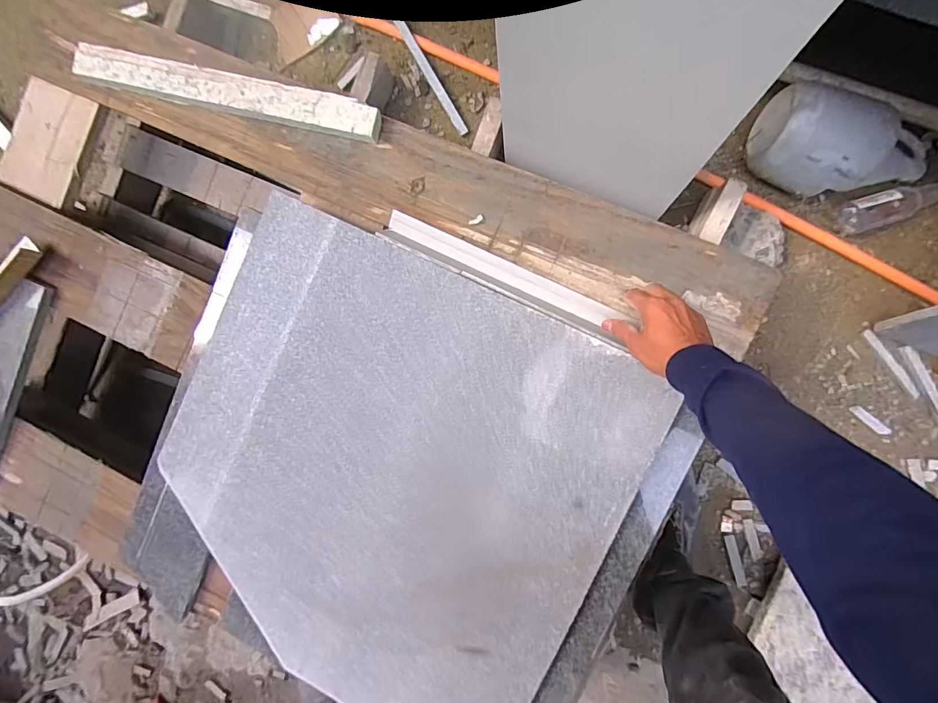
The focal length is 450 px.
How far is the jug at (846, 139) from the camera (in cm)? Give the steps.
Opposite edges: (745, 164), (918, 138)
True size ≈ 26.6 cm
Apparent size = √((918 − 745)² + (164 − 138)²) = 175 px
Depth = focal length × true size / apparent size = 450 × 26.6 / 175 = 68.4 cm
